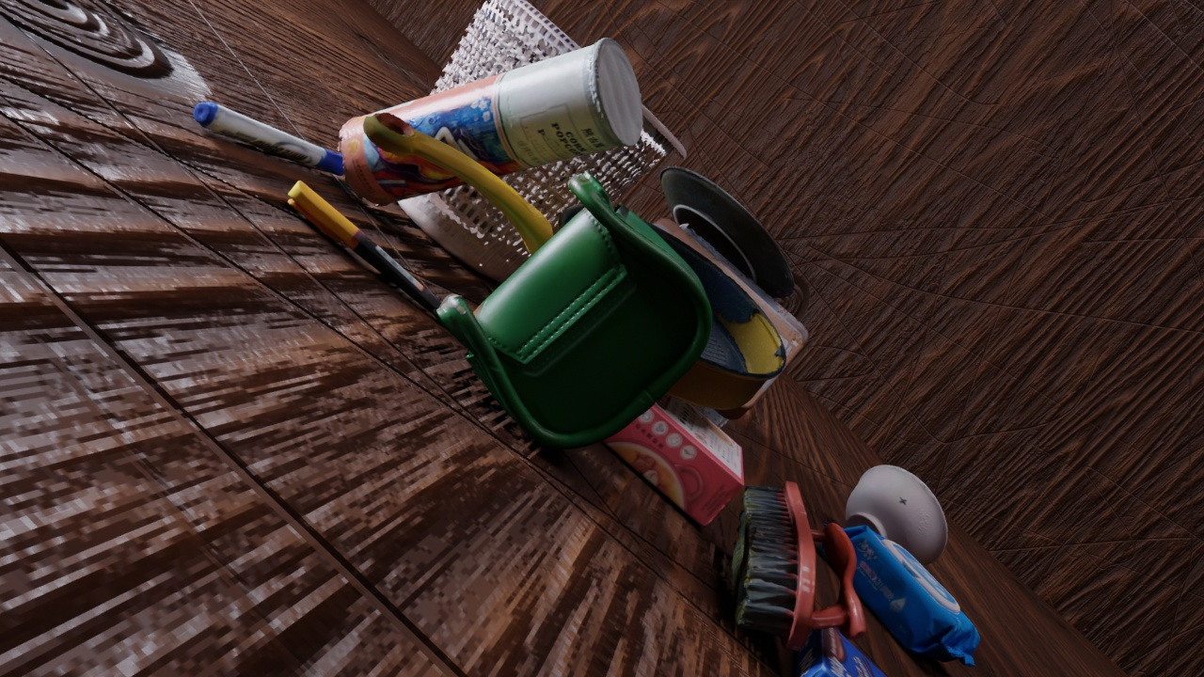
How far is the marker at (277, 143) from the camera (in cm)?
57.6
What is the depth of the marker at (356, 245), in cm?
52.4
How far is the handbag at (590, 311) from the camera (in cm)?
48.5
